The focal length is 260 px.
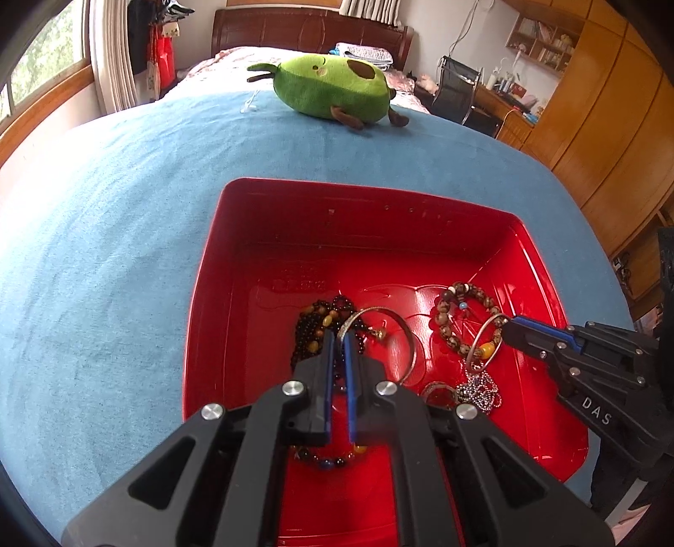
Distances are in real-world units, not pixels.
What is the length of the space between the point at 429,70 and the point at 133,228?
2.896 m

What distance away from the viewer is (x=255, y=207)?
16.6 centimetres

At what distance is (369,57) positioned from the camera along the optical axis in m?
1.476

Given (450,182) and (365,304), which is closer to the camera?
(365,304)

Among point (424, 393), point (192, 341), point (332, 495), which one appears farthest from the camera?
point (424, 393)

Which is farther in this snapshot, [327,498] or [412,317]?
[412,317]

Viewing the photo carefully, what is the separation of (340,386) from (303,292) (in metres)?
0.074

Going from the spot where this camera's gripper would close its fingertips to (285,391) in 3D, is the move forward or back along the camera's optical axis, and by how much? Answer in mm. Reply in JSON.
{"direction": "back", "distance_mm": 55}

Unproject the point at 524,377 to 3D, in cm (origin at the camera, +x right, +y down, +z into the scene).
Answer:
(17.0, 9.2, 17.9)

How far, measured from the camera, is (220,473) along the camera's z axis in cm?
5.0

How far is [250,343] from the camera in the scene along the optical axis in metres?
0.164

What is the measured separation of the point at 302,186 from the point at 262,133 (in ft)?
0.672

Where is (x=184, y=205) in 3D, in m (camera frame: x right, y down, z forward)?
(-0.149, -0.070, 0.213)

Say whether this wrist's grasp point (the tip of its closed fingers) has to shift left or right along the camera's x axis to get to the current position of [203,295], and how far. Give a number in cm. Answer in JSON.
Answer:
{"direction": "left", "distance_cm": 6.5}

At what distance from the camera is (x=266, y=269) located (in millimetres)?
196

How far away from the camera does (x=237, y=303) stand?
0.176m

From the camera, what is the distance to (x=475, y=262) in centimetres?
24.3

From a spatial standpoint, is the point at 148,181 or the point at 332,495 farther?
the point at 148,181

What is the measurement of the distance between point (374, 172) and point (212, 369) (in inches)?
10.33

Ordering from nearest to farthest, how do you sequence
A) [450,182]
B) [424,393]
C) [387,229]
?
[424,393]
[387,229]
[450,182]

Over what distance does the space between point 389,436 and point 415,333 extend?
0.444 feet

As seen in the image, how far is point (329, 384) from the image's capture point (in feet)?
0.276

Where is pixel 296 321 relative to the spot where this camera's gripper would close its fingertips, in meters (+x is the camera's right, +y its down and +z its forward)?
(-0.029, -0.003, 0.048)

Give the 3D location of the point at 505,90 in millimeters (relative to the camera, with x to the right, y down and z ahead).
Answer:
(1801, -2014, 1792)

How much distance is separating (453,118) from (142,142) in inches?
86.13

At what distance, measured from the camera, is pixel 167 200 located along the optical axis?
0.213 metres

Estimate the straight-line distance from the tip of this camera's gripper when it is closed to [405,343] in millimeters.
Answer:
76
